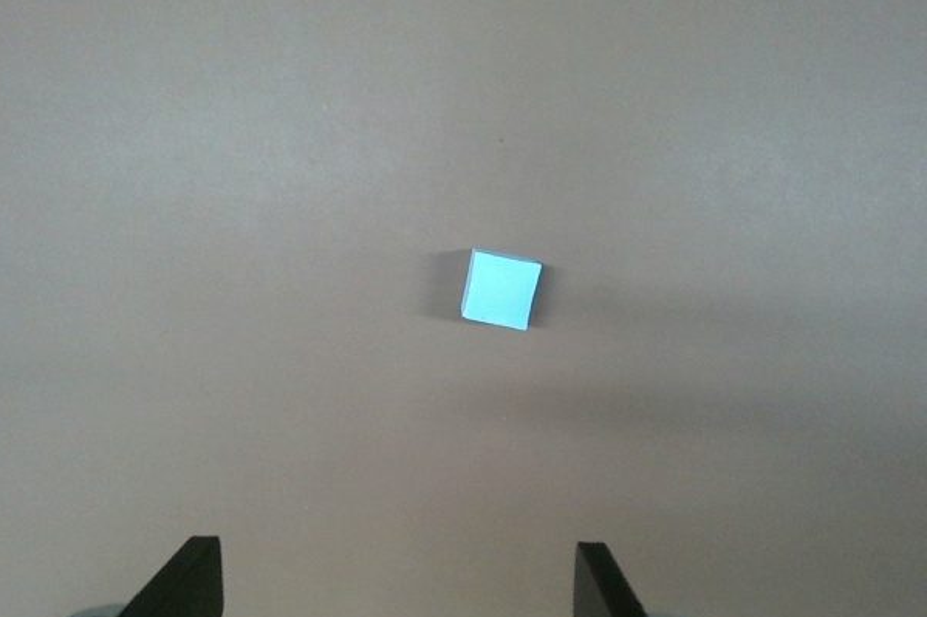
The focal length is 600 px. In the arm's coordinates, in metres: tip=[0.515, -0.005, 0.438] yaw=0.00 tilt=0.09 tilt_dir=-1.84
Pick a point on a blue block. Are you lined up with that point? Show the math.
Blue block: at (502, 282)
Going straight down, the gripper lands at: (437, 334)
Error right in the image ≈ 0.059 m
Error up in the image ≈ 0.055 m
Image right, in the arm's axes = (cos(yaw), sin(yaw)) = (cos(0.00), sin(0.00)) = (1.000, 0.000)
Image up, in the arm's axes = (-sin(yaw), cos(yaw)) = (0.000, 1.000)
Move = error right * image right + error up * image up = 0.059 * (1.000, 0.000) + 0.055 * (0.000, 1.000) = (0.059, 0.055) m
Target = tip + move = (0.515, -0.005) + (0.059, 0.055) = (0.574, 0.050) m
Length of the move = sqrt(0.059^2 + 0.055^2) = 0.081 m
Lined up (within 0.02 m)? 0.081 >= 0.02, so no
